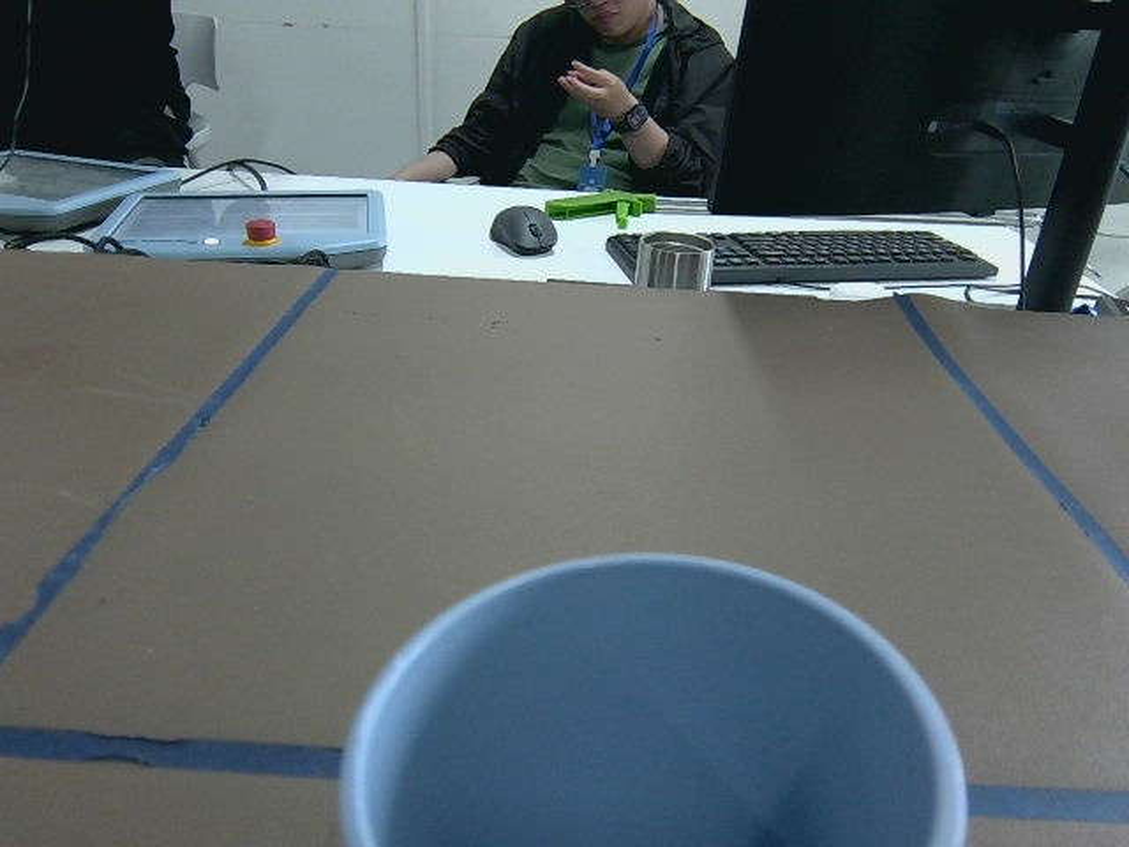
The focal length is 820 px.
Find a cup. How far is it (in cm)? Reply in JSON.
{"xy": [632, 697], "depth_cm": 16.4}
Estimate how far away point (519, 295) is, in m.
0.554
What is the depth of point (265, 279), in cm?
55.5
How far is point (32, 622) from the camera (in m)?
0.268
